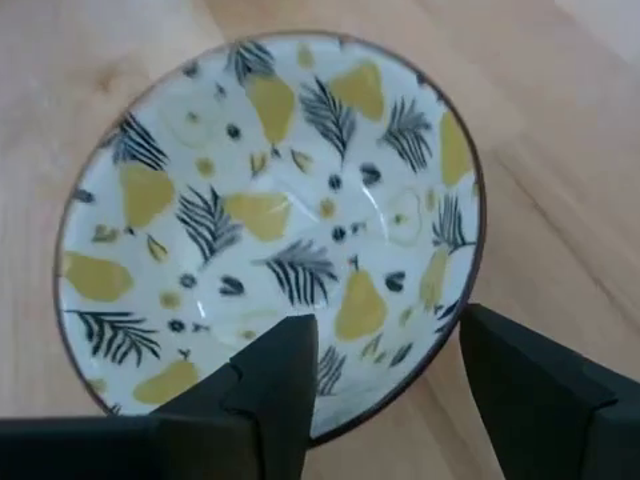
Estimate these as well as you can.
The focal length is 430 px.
To be level with the pear-patterned bowl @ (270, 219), the gripper must still advance 2 inches.
To grasp the pear-patterned bowl, the jaws have to slide left.
